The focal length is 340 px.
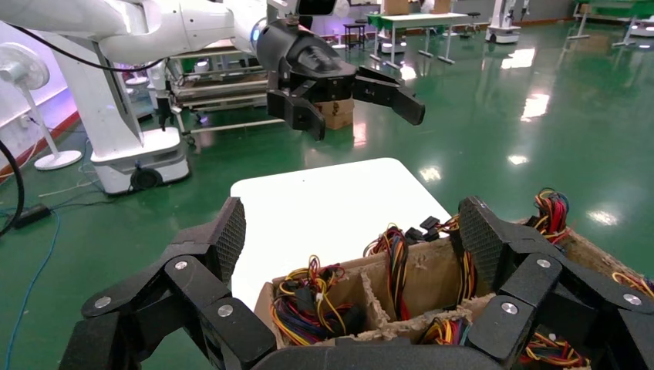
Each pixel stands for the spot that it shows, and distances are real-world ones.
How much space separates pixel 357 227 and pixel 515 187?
1694mm

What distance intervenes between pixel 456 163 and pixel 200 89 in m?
2.208

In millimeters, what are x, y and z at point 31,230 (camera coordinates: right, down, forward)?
(-1707, 238, 1909)

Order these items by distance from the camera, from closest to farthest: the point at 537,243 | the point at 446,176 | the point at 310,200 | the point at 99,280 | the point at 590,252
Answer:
the point at 537,243 < the point at 590,252 < the point at 310,200 < the point at 99,280 < the point at 446,176

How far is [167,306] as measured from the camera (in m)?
0.094

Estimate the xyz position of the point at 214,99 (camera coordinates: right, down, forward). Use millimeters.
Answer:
(-1020, -789, 2975)

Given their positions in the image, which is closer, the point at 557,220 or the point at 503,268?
the point at 503,268

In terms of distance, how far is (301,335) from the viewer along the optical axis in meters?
0.356

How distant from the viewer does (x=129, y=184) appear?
7.274 feet

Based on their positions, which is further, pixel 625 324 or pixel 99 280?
pixel 99 280

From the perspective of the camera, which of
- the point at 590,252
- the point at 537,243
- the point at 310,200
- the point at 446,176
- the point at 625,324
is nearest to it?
the point at 625,324

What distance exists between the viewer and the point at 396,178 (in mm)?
1082

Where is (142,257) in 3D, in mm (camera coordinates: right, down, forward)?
(-964, 357, 1725)

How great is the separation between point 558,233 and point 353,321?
286 mm

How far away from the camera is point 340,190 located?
39.96 inches

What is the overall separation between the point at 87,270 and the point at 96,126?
2.810 feet

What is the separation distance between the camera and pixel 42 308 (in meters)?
1.454

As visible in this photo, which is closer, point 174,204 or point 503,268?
point 503,268

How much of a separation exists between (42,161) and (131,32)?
2.842 meters

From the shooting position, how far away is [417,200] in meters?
0.981

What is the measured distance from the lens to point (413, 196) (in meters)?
0.997

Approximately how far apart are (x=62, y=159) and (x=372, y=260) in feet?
10.246

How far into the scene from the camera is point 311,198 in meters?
0.975
